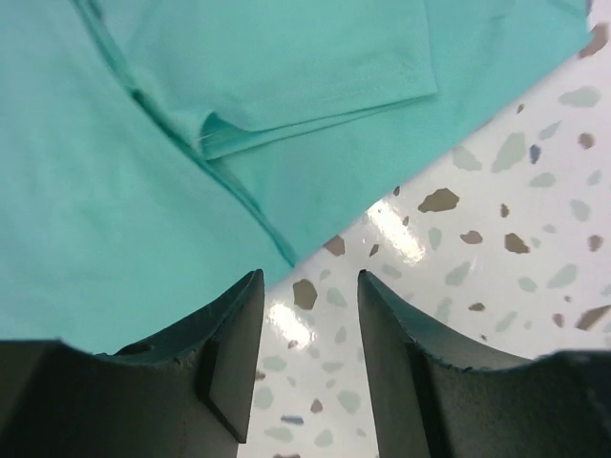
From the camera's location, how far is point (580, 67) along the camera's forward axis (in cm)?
21.6

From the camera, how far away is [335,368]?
0.255 metres

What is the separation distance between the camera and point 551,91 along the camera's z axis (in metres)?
0.218

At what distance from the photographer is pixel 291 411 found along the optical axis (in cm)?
26.2

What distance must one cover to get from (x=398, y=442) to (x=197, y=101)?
19.8 cm

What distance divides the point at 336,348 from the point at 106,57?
22.3 centimetres

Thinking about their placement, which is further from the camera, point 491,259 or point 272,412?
point 272,412

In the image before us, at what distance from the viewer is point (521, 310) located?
0.819 ft

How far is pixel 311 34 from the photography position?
208mm

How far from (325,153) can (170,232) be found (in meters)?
0.106

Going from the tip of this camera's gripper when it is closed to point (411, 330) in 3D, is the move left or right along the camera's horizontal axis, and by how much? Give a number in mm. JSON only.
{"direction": "right", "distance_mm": 25}

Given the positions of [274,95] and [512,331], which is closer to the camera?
[274,95]

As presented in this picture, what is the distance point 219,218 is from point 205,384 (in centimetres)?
16.7

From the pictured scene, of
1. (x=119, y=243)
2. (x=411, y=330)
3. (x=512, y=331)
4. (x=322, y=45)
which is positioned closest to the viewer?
(x=411, y=330)

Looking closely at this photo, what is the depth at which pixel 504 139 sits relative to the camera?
8.82 inches

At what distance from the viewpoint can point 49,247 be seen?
0.230 meters

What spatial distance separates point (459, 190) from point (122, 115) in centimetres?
20.4

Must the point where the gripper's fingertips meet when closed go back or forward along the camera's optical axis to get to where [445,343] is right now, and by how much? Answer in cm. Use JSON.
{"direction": "back", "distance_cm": 6.9}

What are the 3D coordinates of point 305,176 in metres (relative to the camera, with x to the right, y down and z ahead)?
(-0.004, -0.035, 0.225)

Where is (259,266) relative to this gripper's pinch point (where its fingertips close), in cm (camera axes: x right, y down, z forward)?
(-3.2, 0.2, 8.6)

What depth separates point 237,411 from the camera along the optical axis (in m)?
0.100

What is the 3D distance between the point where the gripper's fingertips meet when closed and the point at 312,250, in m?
0.087

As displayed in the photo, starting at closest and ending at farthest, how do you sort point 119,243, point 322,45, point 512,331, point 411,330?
1. point 411,330
2. point 322,45
3. point 119,243
4. point 512,331

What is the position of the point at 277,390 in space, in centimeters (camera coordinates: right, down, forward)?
(-2.5, 10.7, 25.8)

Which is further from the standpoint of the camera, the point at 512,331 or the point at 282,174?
the point at 512,331

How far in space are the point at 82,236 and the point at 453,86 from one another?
0.788ft

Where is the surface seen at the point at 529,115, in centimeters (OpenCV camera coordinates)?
(12.9, -7.1, 22.1)
